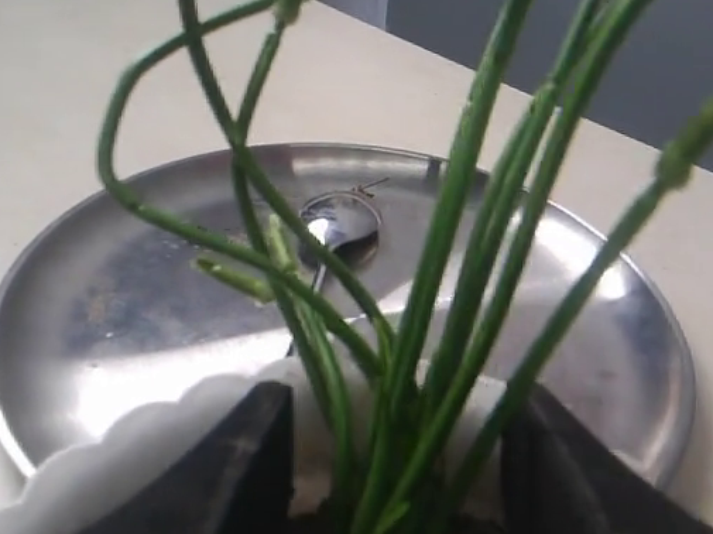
From the fingertips, how far forward (along the gripper axis) is the spoon (inches)? No need to be exact. Number only.
Answer:
9
Which way is the plate @ [105, 327] from the fingertips, left or right, and how far (inches)? No need to be exact. Number only. Use signs: + is left.
Answer:
4
If the jaws kept going straight ahead, would they pass within 0.88 inches of the spoon?
Answer:
Nope
Teleop check — nudging the hand 11 inches forward, would it still be short of the plate @ [105, 327]?
Answer:
Nope
